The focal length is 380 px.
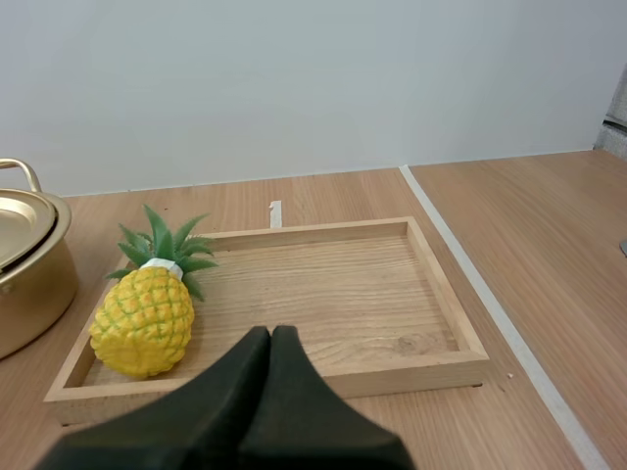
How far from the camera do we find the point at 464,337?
23.9 centimetres

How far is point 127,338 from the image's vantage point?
0.21 meters

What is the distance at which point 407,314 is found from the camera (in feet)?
0.90

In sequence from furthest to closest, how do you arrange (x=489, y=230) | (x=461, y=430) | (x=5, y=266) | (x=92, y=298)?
(x=489, y=230), (x=92, y=298), (x=5, y=266), (x=461, y=430)

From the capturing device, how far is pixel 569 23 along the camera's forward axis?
1.346ft

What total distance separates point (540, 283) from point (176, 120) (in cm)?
40.2

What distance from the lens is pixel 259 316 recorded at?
0.28 meters

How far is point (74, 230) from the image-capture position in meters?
0.41

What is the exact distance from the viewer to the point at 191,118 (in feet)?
1.42

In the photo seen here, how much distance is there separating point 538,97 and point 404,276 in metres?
0.32

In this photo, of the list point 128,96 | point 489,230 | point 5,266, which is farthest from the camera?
point 128,96

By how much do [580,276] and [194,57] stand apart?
418 mm

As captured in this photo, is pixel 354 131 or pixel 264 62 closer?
pixel 264 62

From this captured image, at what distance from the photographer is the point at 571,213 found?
381 millimetres

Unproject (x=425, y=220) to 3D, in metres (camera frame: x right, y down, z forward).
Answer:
(0.111, -0.018, 0.386)

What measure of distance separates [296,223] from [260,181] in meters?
0.11

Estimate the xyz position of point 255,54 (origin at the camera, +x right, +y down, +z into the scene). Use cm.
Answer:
(-6.4, -19.5, 39.9)

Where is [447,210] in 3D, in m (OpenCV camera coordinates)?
(0.139, -0.031, 0.401)

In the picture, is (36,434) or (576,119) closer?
(36,434)

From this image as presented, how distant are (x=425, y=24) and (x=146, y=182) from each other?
0.37 metres

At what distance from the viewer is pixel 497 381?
0.24 metres

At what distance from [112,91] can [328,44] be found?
0.784ft

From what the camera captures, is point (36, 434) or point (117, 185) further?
point (117, 185)
